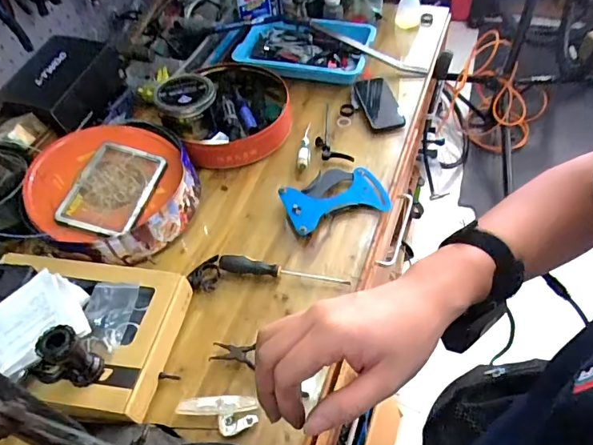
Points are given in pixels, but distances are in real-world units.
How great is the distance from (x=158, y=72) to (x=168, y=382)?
746mm

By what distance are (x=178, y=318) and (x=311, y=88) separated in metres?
0.661

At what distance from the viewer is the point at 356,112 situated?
41.82 inches

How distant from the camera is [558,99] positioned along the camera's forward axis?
7.752 ft

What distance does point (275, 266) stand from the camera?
2.541 feet

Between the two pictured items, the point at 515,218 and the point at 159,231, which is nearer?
the point at 515,218

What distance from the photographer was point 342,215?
85.2 centimetres

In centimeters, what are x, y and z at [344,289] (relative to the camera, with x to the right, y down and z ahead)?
(8.3, 11.5, 75.5)

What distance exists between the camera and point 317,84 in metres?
1.129

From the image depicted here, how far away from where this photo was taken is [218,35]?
45.81 inches

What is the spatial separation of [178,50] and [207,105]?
30.6 centimetres

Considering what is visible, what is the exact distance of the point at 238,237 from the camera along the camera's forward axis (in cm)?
84.5

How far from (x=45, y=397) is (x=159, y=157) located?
1.460ft

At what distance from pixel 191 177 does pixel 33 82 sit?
0.353 metres

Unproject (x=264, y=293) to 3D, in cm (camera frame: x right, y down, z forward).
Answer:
(-5.2, 12.2, 76.7)

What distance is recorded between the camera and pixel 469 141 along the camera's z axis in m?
2.144

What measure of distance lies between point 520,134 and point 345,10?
125.2cm

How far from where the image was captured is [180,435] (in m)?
0.623

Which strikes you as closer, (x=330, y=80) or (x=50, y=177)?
(x=50, y=177)

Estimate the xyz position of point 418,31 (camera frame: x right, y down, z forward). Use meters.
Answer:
(0.358, -0.551, 1.329)

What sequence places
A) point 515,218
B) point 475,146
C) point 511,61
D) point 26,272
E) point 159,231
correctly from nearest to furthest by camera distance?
point 515,218 < point 26,272 < point 159,231 < point 475,146 < point 511,61

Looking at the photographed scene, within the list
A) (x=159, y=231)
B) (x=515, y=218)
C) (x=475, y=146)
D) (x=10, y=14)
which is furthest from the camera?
(x=475, y=146)

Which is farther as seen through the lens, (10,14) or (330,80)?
(330,80)
